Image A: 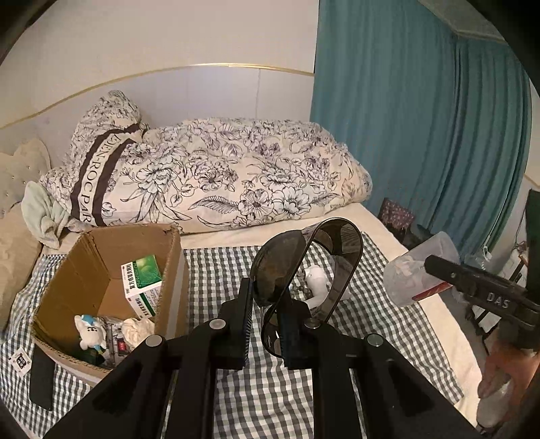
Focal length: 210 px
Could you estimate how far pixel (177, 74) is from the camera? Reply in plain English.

Pixel (177, 74) has a depth from the camera of 86.3 cm.

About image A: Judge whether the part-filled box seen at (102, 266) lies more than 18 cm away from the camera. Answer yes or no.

Yes.

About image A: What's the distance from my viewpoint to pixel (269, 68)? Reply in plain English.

Along the camera's viewing axis, pixel (269, 68) is 93.1 cm out.

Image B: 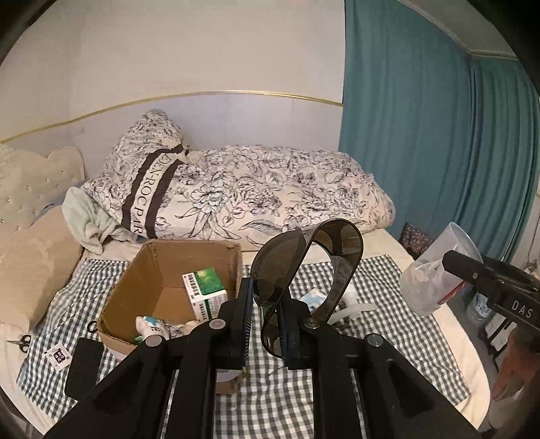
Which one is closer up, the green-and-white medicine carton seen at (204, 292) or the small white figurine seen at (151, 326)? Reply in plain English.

Between the green-and-white medicine carton seen at (204, 292) and the small white figurine seen at (151, 326), the one more in the foreground is the small white figurine.

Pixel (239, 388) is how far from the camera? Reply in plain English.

The camera sees pixel (239, 388) at a depth of 29.5 cm.

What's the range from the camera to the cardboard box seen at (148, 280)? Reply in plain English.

The cardboard box seen at (148, 280) lies at roughly 42.3 cm from the camera.

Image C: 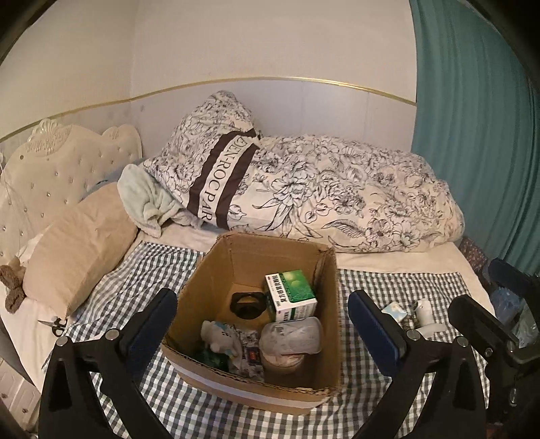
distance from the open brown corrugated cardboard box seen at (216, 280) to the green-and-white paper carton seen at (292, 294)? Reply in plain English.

The estimated distance from the green-and-white paper carton seen at (292, 294) to the open brown corrugated cardboard box seen at (216, 280) is 15.0 cm.

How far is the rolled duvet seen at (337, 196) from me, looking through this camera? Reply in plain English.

The picture puts the rolled duvet seen at (337, 196) at a depth of 57.2 cm.

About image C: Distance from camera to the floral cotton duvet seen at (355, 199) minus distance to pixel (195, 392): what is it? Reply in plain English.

The camera's distance to the floral cotton duvet seen at (355, 199) is greater than its distance to pixel (195, 392) by 31.1 cm.

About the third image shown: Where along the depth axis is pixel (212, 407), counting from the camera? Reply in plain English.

Looking through the camera, pixel (212, 407) is about 24.4 cm away.

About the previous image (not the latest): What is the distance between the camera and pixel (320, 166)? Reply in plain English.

Relative to the camera, pixel (320, 166) sits at a depth of 86.1 cm.

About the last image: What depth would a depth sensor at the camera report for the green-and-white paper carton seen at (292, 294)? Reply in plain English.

In camera coordinates, the green-and-white paper carton seen at (292, 294) has a depth of 36.7 cm.

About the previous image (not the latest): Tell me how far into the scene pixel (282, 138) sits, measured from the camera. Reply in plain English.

The camera sees pixel (282, 138) at a depth of 122.2 cm.

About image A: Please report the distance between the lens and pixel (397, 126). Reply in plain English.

Pixel (397, 126) has a depth from the camera of 124.9 cm.

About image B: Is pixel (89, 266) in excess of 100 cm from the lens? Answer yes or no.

No.

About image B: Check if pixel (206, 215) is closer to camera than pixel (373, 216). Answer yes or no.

Yes.

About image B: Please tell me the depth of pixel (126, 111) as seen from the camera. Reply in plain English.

The camera sees pixel (126, 111) at a depth of 103.3 cm.

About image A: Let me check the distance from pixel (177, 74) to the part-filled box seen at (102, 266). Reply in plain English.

A straight line from pixel (177, 74) to the part-filled box seen at (102, 266) would be 110.5 cm long.

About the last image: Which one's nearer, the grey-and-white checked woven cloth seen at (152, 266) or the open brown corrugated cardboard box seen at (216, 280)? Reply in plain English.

Between the grey-and-white checked woven cloth seen at (152, 266) and the open brown corrugated cardboard box seen at (216, 280), the one more in the foreground is the open brown corrugated cardboard box.

